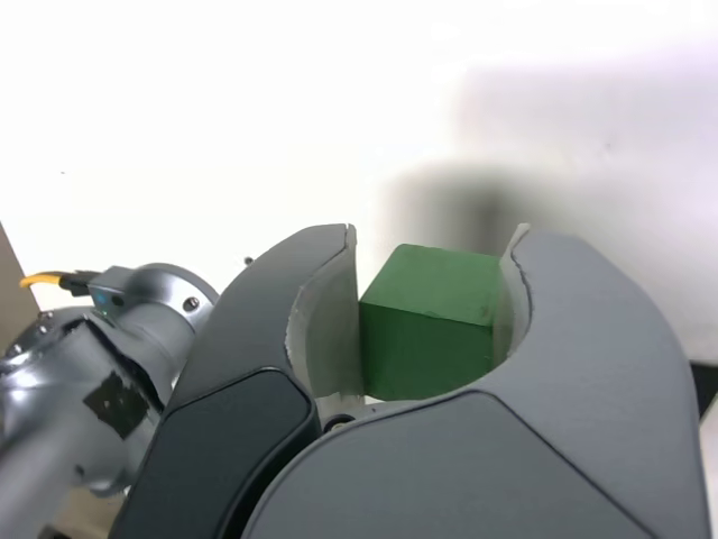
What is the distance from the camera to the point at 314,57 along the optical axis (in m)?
0.24

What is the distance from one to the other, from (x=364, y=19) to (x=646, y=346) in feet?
0.72

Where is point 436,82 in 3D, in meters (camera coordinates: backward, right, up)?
(-0.235, 0.044, 0.101)

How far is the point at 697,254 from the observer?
24.5 cm

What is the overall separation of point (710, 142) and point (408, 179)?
15.3cm

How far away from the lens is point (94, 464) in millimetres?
269

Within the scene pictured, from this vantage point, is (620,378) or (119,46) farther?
(119,46)

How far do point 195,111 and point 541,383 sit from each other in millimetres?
278

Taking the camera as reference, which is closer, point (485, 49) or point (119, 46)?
point (485, 49)

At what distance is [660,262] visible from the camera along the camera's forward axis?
9.93 inches

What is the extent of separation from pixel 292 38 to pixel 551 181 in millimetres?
165

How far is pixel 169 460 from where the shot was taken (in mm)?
63

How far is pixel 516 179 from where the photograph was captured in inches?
9.83

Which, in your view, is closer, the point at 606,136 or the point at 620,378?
the point at 620,378

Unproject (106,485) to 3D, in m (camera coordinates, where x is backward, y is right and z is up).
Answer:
(-0.283, -0.163, -0.140)

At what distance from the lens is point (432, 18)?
0.722 ft

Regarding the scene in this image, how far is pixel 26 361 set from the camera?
0.26 metres

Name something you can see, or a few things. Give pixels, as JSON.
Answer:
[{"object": "green cube", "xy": [429, 318]}]
